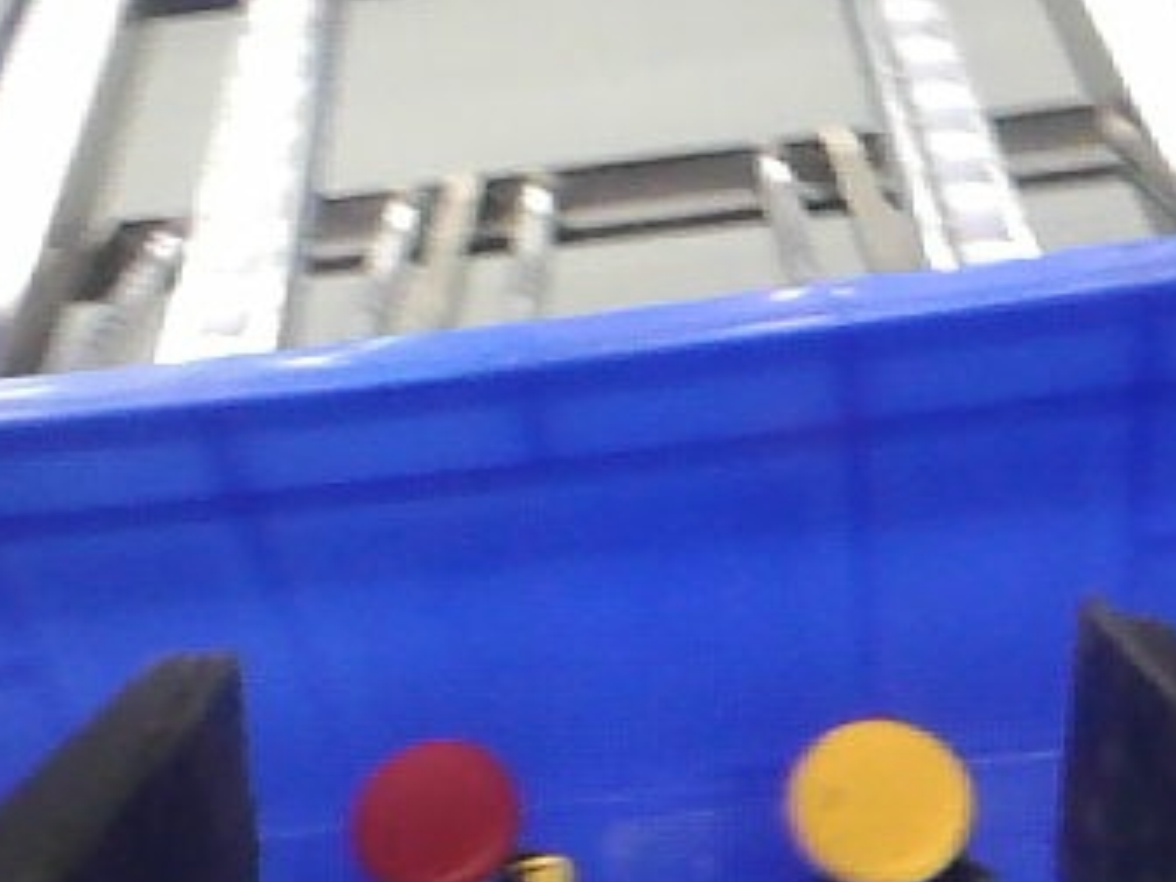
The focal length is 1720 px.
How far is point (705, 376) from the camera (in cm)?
37.2
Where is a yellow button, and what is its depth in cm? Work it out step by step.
Pixel: (876, 792)
Edges: (789, 805), (974, 805)
Apparent size = 974 − 789 = 185 px
True size ≈ 3.9 cm
Depth = focal length × true size / apparent size = 1720 × 3.9 / 185 = 36.3 cm
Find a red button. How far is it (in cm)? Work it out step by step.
Pixel: (439, 810)
Edges: (351, 820), (519, 820)
Apparent size = 519 − 351 = 168 px
True size ≈ 3.8 cm
Depth = focal length × true size / apparent size = 1720 × 3.8 / 168 = 38.9 cm
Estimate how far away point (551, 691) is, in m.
0.434
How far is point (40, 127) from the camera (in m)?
0.776
